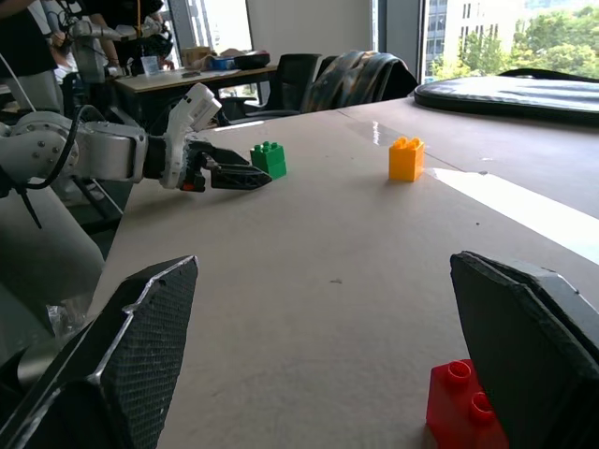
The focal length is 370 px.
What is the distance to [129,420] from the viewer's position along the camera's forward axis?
6.3cm

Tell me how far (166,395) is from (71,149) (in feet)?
1.176

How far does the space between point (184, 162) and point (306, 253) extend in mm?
193

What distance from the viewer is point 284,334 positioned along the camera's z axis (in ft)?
0.764

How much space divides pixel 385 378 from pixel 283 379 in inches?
2.17

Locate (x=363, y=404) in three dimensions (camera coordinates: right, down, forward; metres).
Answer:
(0.035, 0.090, 0.184)

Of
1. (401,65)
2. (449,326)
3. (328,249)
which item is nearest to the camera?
(449,326)

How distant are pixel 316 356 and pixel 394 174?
0.268 meters

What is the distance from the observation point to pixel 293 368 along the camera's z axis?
20.9 cm

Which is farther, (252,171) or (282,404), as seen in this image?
(252,171)

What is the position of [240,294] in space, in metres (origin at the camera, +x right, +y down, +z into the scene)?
(-0.040, 0.051, 0.274)

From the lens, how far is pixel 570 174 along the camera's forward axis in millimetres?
381

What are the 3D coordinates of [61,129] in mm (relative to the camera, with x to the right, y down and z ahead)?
(-233, -96, 366)

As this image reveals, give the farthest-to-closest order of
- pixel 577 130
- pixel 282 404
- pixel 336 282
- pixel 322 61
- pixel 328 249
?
pixel 322 61 > pixel 577 130 > pixel 328 249 > pixel 336 282 > pixel 282 404

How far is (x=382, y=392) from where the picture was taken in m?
0.189

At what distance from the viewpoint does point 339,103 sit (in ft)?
3.708

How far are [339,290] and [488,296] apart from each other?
185 mm

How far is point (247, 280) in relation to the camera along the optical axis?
0.289 metres

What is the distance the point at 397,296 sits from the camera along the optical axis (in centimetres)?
25.0

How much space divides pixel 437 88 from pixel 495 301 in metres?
0.770

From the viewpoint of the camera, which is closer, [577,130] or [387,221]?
[387,221]

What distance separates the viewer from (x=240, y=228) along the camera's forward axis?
36.5cm

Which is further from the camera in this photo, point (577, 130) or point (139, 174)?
point (577, 130)
